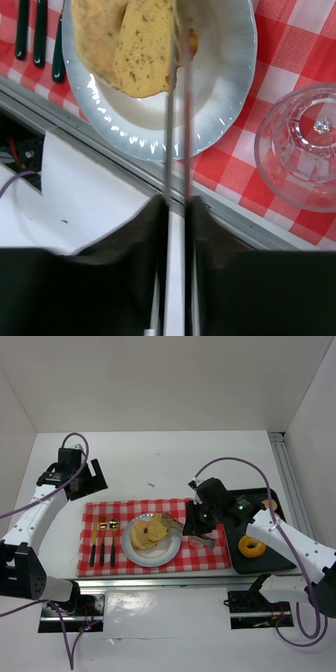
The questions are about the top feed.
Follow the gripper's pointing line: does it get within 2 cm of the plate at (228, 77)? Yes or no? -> No.
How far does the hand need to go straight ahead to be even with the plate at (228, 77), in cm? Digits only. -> 12.8
